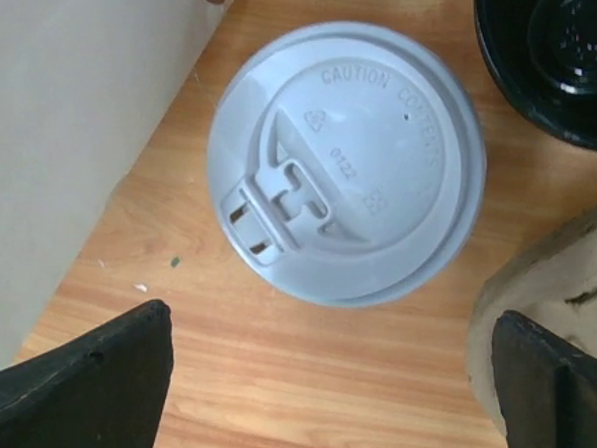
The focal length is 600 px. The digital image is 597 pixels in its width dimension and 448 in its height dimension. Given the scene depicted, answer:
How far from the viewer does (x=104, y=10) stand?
0.199 m

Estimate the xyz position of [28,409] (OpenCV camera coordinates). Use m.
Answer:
(-0.038, 0.026, 0.088)

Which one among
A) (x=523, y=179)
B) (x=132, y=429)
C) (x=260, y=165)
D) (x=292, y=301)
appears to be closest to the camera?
(x=132, y=429)

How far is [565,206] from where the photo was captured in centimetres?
25.7

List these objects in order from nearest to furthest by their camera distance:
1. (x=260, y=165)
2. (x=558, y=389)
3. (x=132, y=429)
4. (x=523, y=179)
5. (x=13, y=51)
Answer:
(x=558, y=389) < (x=132, y=429) < (x=13, y=51) < (x=260, y=165) < (x=523, y=179)

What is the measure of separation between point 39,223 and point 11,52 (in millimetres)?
51

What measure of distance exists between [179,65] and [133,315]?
14.2 centimetres

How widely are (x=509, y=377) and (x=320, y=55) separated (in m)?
0.106

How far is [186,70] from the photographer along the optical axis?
256 mm

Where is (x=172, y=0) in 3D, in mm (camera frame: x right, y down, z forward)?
(-46, -84, 233)

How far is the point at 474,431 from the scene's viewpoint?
0.284 m

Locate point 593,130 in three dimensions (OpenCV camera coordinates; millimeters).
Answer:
(80, -25, 156)

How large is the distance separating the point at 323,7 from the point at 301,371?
0.581 feet

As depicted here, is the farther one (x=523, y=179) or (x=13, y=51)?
(x=523, y=179)

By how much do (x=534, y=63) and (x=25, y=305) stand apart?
0.204 meters

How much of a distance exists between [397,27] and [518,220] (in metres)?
0.102

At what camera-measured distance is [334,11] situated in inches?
10.88

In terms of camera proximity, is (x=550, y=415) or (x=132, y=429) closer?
(x=550, y=415)

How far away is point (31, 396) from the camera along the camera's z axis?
0.298 feet

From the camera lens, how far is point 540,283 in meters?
0.193

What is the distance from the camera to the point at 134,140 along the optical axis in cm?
22.9

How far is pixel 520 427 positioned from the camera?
114 mm

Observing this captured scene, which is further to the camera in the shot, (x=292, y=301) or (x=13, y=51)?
(x=292, y=301)
